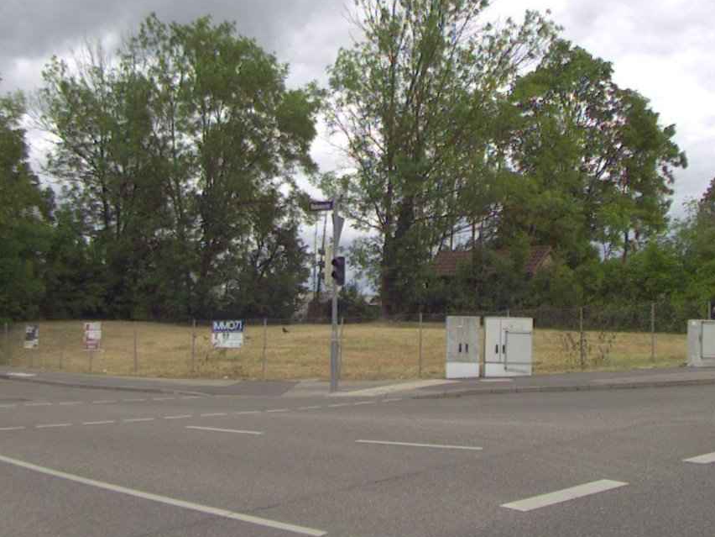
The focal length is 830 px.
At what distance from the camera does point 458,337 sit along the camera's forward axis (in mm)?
20012

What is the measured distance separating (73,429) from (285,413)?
341 cm

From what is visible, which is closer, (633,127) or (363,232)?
(363,232)

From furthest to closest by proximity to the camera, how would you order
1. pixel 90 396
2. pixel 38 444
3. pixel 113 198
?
pixel 113 198 > pixel 90 396 > pixel 38 444

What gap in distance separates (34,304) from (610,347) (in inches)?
948

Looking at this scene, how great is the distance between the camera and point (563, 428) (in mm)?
10526

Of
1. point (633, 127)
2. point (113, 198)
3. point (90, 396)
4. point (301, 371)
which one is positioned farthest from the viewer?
point (633, 127)

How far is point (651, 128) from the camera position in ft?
164

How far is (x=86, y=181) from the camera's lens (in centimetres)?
4568

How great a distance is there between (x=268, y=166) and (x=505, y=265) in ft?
52.8

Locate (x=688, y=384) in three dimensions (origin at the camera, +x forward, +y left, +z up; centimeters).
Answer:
(1712, -665, -225)

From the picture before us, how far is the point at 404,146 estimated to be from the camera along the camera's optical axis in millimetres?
37018

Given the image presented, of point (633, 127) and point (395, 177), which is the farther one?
point (633, 127)

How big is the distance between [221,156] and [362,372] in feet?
75.7

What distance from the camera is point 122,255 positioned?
46095 mm

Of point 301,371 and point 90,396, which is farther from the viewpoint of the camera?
point 301,371

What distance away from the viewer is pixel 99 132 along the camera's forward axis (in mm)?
43433

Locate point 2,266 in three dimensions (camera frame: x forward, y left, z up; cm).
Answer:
(3404, 1485, 6)

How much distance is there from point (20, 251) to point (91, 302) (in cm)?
433

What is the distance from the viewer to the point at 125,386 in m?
19.8

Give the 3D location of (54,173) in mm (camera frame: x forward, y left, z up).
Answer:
(43466, 16038, 4819)

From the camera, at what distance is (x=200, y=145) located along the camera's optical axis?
130 feet

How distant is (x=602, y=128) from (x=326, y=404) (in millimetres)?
36586
